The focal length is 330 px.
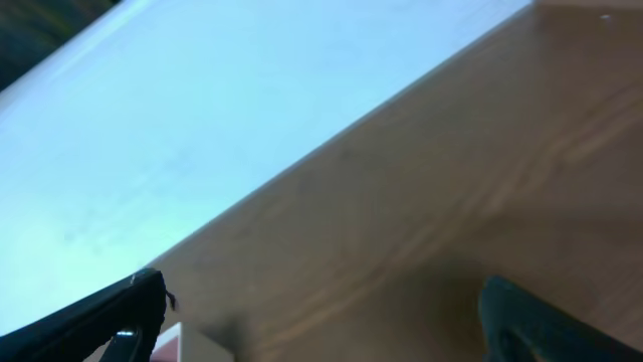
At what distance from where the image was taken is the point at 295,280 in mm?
436

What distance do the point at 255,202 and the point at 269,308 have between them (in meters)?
0.249

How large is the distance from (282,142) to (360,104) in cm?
16.3

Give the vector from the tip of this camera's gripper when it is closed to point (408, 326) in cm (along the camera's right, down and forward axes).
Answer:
(8.8, 10.8, 22.2)

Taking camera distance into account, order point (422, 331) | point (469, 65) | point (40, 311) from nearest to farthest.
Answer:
point (422, 331), point (469, 65), point (40, 311)

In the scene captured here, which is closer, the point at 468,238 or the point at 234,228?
the point at 468,238

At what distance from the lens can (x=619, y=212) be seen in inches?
11.48

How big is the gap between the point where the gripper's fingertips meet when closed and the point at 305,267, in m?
0.359

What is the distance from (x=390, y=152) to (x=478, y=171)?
15.1cm

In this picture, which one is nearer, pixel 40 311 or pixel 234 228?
pixel 234 228

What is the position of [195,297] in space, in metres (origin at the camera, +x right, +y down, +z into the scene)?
(-0.198, 0.189, 0.521)

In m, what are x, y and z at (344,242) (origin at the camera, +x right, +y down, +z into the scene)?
(0.034, 0.085, 0.439)

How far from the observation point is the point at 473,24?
0.601 m

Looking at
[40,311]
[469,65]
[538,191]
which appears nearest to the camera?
[538,191]

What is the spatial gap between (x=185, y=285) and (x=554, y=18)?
78.3 centimetres

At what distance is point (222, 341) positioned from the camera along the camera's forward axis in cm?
42.6

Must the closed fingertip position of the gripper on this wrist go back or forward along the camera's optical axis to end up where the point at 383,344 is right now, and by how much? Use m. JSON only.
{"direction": "forward", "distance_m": 0.223}

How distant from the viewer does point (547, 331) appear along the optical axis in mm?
68

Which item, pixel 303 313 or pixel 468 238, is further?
pixel 303 313

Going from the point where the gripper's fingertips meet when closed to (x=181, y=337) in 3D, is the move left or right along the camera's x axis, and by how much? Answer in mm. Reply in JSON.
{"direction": "left", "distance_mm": 143}

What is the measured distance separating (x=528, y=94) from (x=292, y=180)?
0.402 m

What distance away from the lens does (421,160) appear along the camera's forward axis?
0.476 meters

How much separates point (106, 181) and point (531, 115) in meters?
0.674

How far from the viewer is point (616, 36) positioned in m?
0.449

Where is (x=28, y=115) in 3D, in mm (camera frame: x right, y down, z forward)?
(-439, -98, 489)

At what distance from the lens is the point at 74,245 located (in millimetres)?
612

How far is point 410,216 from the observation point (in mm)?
413
